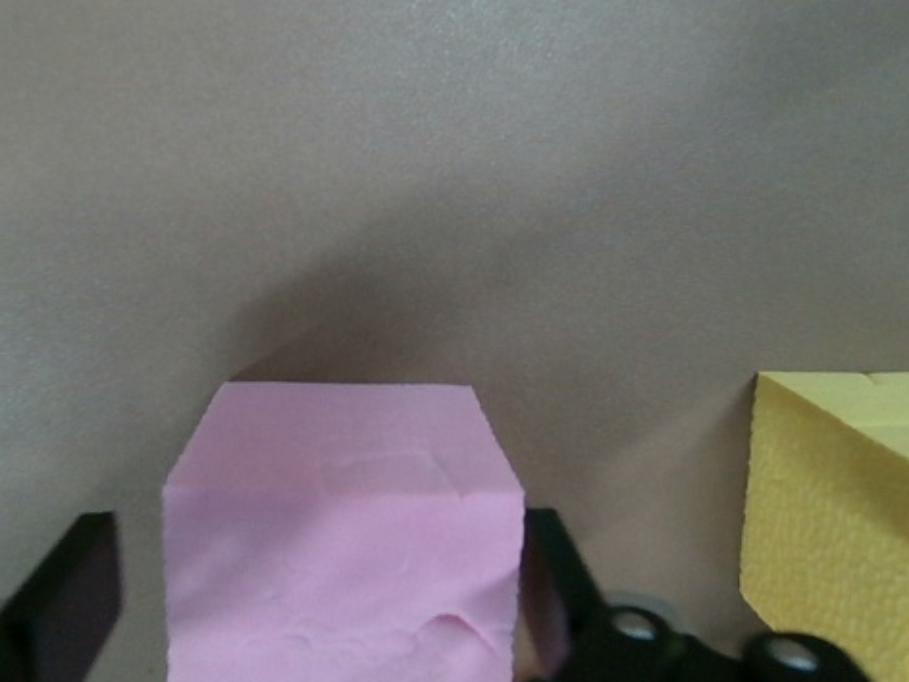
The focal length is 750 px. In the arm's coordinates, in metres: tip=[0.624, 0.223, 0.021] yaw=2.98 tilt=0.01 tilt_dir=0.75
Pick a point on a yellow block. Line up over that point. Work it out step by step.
Yellow block: at (861, 503)
Where the gripper would land: (319, 528)
Offset right in the image: about 0.112 m
Offset up in the image: about 0.009 m
Image right, in the arm's axes = (cos(yaw), sin(yaw)) = (cos(2.98), sin(2.98)) = (-0.987, 0.161)
Image up, in the arm's axes = (-sin(yaw), cos(yaw)) = (-0.161, -0.987)
Move = offset right * image right + offset up * image up = 0.112 * (-0.987, 0.161) + 0.009 * (-0.161, -0.987) = (-0.112, 0.009) m
Goal = tip + move = (0.624, 0.223) + (-0.112, 0.009) = (0.512, 0.232) m
Distance to move = sqrt((-0.112)^2 + 0.009^2) = 0.112 m
Lined up already (within 0.02 m)? 0.112 >= 0.02, so no
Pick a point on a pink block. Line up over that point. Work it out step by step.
Pink block: at (345, 519)
Where the gripper would land: (319, 528)
Offset right in the image: about 0.007 m
Offset up in the image: about 0.018 m
Image right, in the arm's axes = (cos(yaw), sin(yaw)) = (cos(2.98), sin(2.98)) = (-0.987, 0.161)
Image up, in the arm's axes = (-sin(yaw), cos(yaw)) = (-0.161, -0.987)
Move = offset right * image right + offset up * image up = 0.007 * (-0.987, 0.161) + 0.018 * (-0.161, -0.987) = (-0.010, -0.017) m
Goal = tip + move = (0.624, 0.223) + (-0.010, -0.017) = (0.614, 0.206) m
Distance to move = sqrt((-0.010)^2 + (-0.017)^2) = 0.01972 m
Lined up already (within 0.02 m)? 0.01972 < 0.02, so yes
